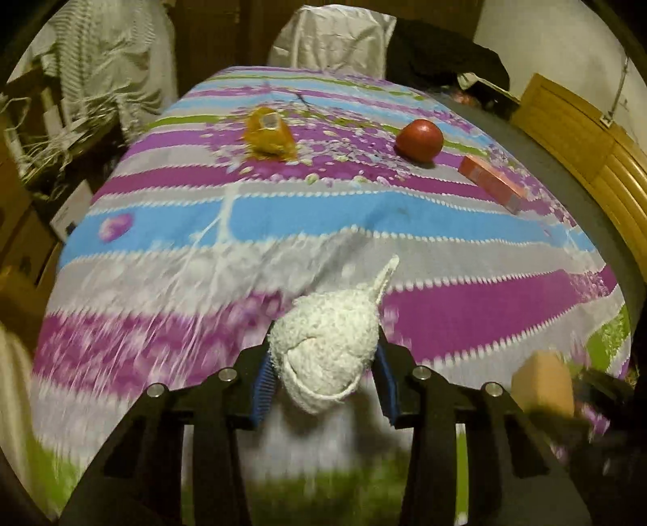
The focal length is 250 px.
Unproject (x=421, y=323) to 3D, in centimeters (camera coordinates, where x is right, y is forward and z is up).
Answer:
(6.7, 16.2, -3.9)

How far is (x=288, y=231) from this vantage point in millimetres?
200

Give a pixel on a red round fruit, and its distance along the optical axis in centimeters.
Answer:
(419, 140), 32.6 centimeters

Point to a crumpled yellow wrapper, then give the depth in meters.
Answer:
(270, 136), 0.261 meters

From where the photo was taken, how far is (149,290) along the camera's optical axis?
5.70 inches

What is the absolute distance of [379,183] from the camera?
27.2 cm

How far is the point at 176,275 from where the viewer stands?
0.157m

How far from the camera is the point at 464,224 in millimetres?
258

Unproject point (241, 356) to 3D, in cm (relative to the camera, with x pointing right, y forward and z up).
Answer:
(-3.4, 9.1, -3.5)

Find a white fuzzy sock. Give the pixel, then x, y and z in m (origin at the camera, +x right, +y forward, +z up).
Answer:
[324,348], at (-0.001, 0.083, -0.028)

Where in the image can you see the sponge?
[542,380]

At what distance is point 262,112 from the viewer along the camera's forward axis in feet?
0.931

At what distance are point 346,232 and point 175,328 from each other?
15.0 centimetres

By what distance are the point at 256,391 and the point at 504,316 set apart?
20.8cm

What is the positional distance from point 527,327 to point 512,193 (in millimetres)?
263

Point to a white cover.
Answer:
(336,41)

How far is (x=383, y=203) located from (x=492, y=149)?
1.896 feet

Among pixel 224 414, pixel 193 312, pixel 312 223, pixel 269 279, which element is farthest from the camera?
pixel 312 223

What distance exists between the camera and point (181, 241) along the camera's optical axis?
17.8cm

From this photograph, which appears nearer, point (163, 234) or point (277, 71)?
point (163, 234)

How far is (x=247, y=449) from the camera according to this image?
97 mm

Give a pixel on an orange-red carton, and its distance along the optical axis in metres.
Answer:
(491, 182), 0.338 metres

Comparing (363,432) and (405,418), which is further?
(363,432)
